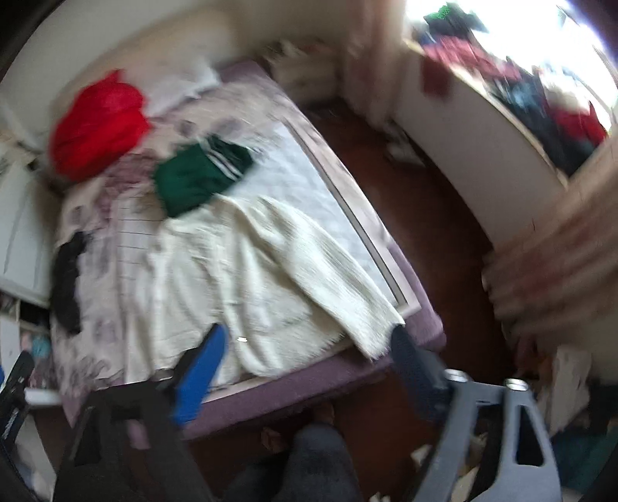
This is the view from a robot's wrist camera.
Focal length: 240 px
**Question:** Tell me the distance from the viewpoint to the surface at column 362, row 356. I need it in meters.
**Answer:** Around 0.499 m.

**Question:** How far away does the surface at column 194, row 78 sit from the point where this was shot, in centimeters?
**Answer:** Around 95.2 cm.

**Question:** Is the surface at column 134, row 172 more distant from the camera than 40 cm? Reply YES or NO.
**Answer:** YES.

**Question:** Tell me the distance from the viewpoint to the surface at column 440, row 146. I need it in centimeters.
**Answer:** Around 109.1 cm.

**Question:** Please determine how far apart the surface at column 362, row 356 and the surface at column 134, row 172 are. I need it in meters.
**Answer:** Around 1.158 m.

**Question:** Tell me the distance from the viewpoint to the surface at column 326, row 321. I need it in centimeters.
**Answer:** Around 52.8 cm.

